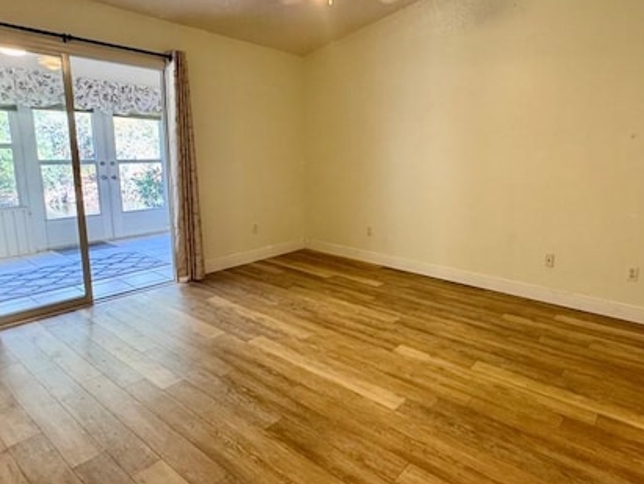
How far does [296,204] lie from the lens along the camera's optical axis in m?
5.36

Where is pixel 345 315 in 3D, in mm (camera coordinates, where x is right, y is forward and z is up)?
(234, 3278, -592)

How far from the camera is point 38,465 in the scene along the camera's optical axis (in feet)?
6.53

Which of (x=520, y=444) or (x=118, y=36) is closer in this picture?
(x=520, y=444)

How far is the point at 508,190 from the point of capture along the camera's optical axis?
10.9 feet

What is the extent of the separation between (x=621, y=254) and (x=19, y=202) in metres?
6.24

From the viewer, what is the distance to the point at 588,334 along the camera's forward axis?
2.64m

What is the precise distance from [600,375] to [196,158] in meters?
3.98

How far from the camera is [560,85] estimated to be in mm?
2819

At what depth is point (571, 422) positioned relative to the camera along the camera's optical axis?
1842 mm

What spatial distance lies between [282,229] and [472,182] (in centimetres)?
261

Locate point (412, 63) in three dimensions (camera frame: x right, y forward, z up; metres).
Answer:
(0.96, 3.80, 1.86)

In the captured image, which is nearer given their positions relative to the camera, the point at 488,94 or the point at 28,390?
the point at 28,390

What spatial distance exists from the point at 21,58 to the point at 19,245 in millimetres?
2106

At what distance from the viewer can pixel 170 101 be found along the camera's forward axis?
398cm

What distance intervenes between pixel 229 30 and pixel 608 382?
4472 millimetres

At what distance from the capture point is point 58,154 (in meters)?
4.74

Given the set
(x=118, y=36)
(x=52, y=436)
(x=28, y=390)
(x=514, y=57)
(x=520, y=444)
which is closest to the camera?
(x=520, y=444)

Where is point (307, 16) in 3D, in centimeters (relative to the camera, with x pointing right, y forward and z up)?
(-11, 383, 228)

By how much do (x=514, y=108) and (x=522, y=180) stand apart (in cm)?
65

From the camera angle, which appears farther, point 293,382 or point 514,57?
point 514,57

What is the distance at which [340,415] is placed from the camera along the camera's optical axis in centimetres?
209

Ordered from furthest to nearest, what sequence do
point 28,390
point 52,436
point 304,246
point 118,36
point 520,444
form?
point 304,246, point 118,36, point 28,390, point 52,436, point 520,444
